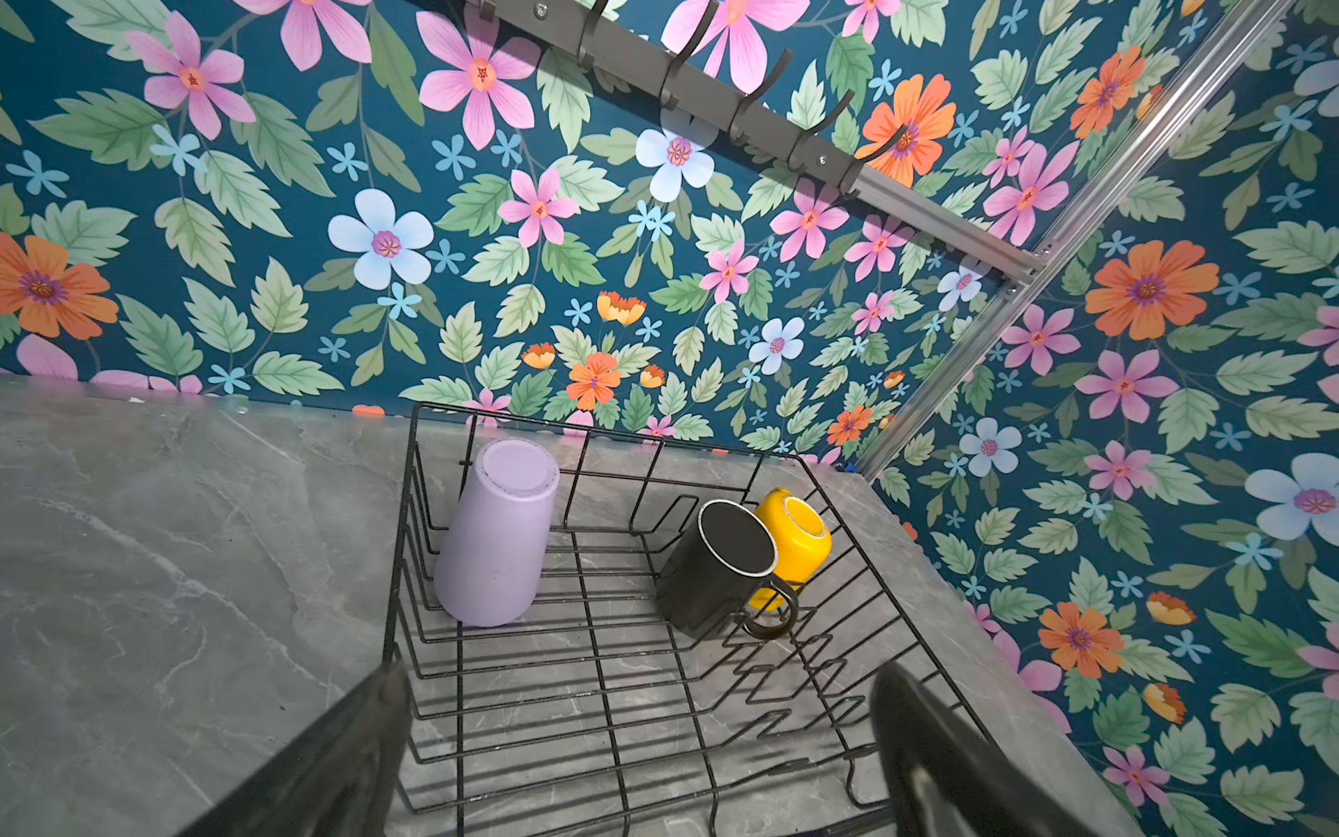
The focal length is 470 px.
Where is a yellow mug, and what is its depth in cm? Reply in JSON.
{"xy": [802, 536], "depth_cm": 45.5}
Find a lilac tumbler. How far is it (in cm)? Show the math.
Pixel: (485, 579)
Opposite edges: (474, 626), (521, 439)
Apparent size = sqrt((521 - 474)^2 + (626 - 439)^2) = 193 px
True size: about 14.6 cm
Depth = focal length * true size / apparent size = 470 * 14.6 / 193 = 35.6 cm
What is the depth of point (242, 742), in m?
0.29
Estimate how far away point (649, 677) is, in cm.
42.3
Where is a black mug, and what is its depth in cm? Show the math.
Pixel: (718, 568)
Opposite edges: (702, 638), (767, 530)
Apparent size = sqrt((767 - 702)^2 + (638 - 530)^2) = 126 px
True size: about 11.1 cm
Depth = focal length * true size / apparent size = 470 * 11.1 / 126 = 41.4 cm
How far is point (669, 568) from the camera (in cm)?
44.8
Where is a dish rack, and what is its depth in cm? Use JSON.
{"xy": [593, 722], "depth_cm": 37.8}
